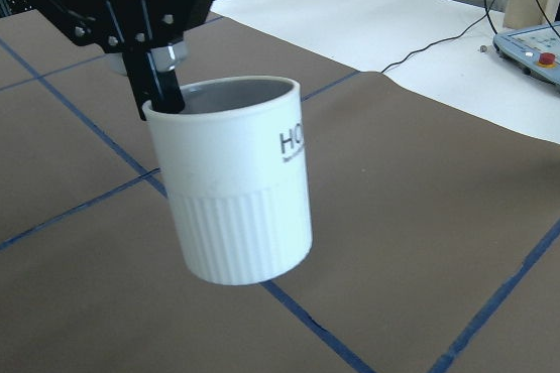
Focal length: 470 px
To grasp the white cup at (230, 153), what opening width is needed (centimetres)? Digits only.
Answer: 7.5
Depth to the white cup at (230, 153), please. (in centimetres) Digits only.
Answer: 22.7
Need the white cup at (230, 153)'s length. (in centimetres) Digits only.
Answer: 11.9
